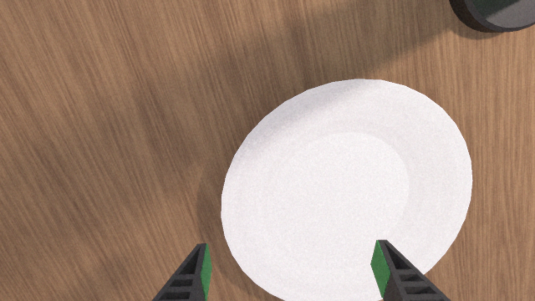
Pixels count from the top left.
The off-center distance of the spot at pixel (x=358, y=37) from the gripper centerline is 2.5 inches right.
To bring the tool in line with the plate @ (x=344, y=189), nudge it right.
Measured left/right from the fingertips, the spot at pixel (x=384, y=110) sits 3.4 inches right.
Seen from the wrist camera, the spot at pixel (x=120, y=94) is offset from the fingertips by 4.9 inches left.
For the fingertips to be even with the spot at pixel (x=120, y=94), the arm must advance 5.5 inches.
The gripper's remaining advance to be level with the plate @ (x=344, y=189) is 5.1 inches.
